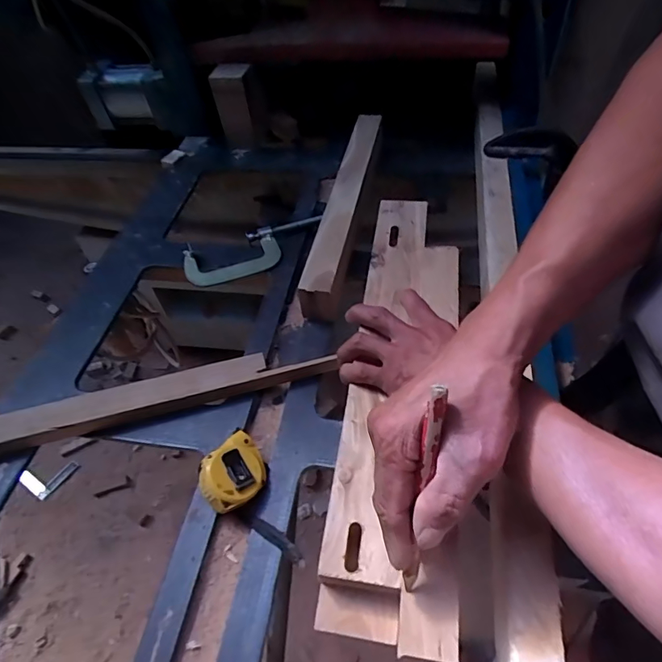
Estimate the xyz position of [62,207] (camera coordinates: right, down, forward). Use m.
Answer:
(-0.644, -0.297, 1.102)

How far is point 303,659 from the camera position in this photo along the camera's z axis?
1017 mm

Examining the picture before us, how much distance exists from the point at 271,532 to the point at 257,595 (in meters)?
0.047

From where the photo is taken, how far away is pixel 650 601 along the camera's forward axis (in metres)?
0.199

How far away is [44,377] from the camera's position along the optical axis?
1.733 ft

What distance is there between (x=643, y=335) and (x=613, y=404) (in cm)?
10.0

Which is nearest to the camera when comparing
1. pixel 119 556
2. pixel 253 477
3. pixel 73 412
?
pixel 253 477

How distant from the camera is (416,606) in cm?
30.2

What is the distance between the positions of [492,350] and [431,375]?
3.9 centimetres

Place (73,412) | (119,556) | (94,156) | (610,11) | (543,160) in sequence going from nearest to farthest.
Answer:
1. (73,412)
2. (543,160)
3. (94,156)
4. (119,556)
5. (610,11)

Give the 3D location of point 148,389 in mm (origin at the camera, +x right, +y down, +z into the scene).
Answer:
(-187, 60, 471)

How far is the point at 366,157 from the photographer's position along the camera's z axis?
662mm

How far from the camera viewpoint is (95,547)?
1190mm

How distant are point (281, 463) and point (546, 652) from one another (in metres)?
0.247

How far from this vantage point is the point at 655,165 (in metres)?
0.270

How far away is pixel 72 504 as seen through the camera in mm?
1248

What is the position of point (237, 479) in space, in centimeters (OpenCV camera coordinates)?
(-8.1, 12.9, 39.8)

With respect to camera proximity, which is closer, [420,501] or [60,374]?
[420,501]

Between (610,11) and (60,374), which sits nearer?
(60,374)

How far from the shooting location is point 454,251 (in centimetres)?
50.2

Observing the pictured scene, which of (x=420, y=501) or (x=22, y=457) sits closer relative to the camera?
(x=420, y=501)

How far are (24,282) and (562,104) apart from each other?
2.219 meters

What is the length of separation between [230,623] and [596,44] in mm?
2056
